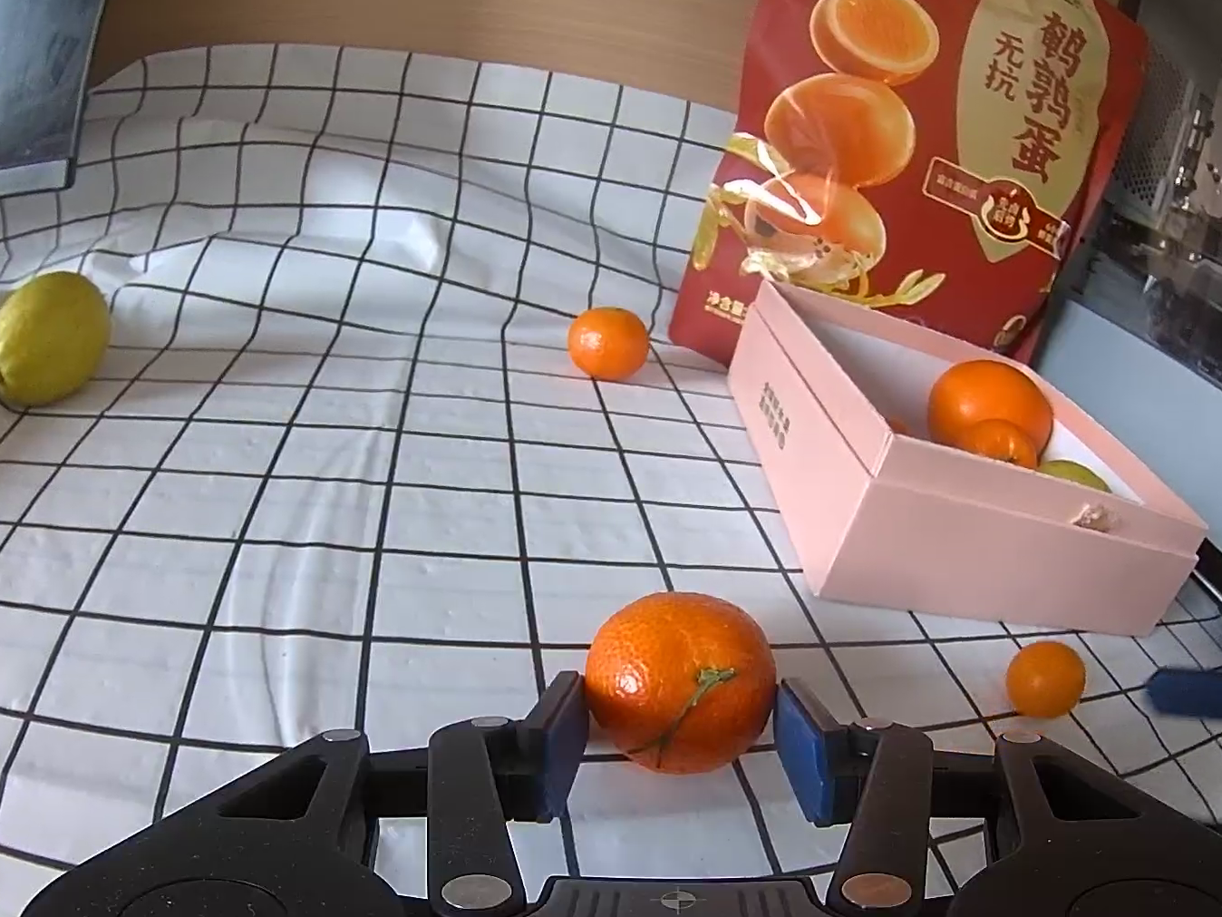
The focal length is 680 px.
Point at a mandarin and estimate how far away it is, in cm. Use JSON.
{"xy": [681, 667], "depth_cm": 13.4}
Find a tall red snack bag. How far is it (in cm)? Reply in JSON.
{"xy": [937, 93], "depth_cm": 31.5}
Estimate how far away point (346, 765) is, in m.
0.084
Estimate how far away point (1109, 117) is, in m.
0.327
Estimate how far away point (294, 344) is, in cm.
30.1
